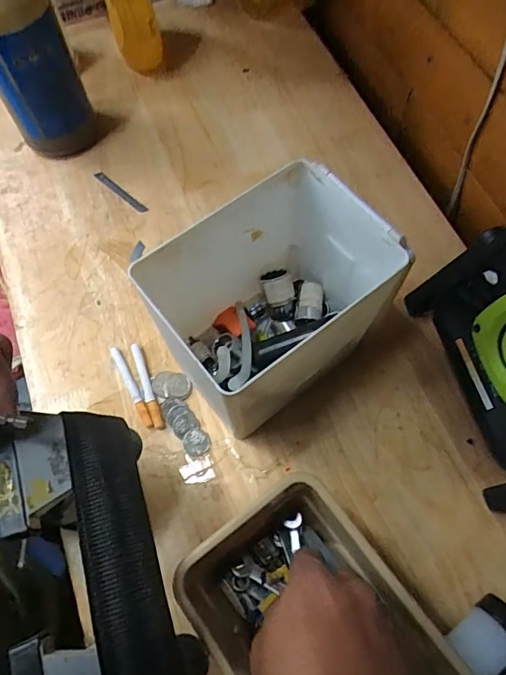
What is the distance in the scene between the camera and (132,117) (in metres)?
0.565

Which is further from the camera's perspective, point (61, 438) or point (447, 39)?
point (447, 39)

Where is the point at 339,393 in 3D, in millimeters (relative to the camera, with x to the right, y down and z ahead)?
(77, 50, 422)

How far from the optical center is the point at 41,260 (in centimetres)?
49.0

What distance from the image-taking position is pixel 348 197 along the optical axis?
12.84 inches

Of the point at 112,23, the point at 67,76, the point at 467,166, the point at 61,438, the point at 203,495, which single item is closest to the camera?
the point at 61,438

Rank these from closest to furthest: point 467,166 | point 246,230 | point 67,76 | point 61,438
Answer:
point 61,438 < point 246,230 < point 67,76 < point 467,166

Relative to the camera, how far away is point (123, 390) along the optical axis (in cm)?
43.0

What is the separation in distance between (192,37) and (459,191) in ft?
1.277

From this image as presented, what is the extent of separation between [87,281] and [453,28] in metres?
0.458

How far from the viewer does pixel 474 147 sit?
0.502 meters

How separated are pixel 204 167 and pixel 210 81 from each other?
129 mm

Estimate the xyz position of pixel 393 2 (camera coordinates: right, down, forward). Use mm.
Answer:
(161, -384, 539)

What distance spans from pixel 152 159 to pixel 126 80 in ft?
0.398

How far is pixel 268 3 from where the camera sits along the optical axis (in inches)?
24.44

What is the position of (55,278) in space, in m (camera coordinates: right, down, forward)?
(-0.200, -0.060, 0.479)

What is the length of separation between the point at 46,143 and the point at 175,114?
0.149 metres

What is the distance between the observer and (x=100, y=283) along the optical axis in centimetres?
47.6

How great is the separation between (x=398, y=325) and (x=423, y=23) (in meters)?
0.337

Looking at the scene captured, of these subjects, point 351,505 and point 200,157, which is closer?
point 351,505

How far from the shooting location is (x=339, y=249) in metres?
0.370

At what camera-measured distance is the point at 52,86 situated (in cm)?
46.7

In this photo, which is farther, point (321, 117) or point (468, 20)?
point (321, 117)
